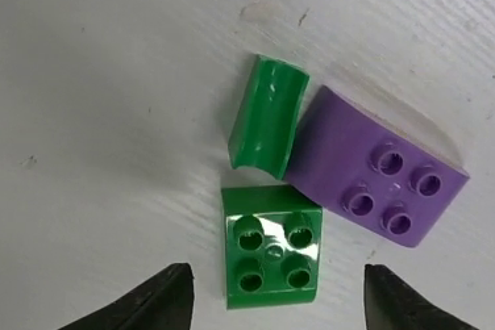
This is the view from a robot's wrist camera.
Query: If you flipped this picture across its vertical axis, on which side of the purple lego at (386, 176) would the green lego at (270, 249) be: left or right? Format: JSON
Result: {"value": "right"}
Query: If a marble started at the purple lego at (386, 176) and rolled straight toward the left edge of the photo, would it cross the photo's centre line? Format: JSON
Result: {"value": "yes"}
